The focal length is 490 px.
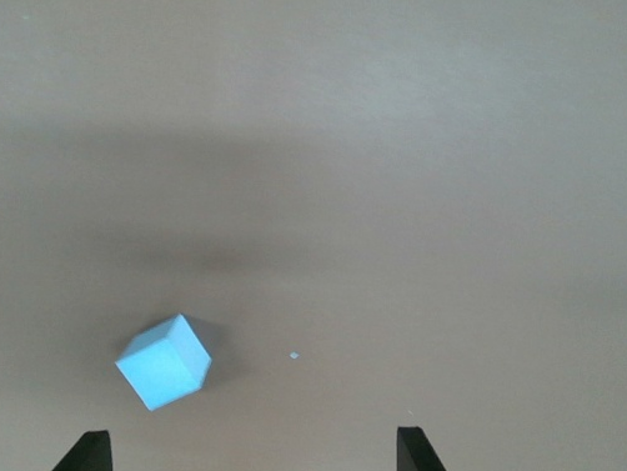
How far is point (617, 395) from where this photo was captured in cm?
52.4

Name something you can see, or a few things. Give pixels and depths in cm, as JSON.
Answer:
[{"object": "loose blue block", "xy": [164, 362], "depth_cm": 44.8}]

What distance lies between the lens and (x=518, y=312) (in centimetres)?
50.2

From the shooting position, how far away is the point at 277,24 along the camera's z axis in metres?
0.435

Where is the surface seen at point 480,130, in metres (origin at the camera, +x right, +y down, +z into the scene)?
(0.153, -0.096, 0.459)

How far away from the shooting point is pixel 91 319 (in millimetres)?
499

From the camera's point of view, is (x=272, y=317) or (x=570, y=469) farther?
(x=570, y=469)

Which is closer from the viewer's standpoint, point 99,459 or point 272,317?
point 99,459

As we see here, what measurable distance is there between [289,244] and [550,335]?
287 mm

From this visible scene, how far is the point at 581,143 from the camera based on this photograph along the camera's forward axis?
463mm

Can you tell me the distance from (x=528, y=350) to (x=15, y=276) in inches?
21.46

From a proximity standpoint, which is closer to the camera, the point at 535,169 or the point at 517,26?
the point at 517,26

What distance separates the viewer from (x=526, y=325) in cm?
50.5

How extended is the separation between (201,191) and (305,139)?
112 mm

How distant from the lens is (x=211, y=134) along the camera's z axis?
45.6 centimetres

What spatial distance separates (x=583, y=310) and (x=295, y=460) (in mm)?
350

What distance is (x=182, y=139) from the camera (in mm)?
457

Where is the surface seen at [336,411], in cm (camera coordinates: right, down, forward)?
(2.5, 19.5, 52.7)
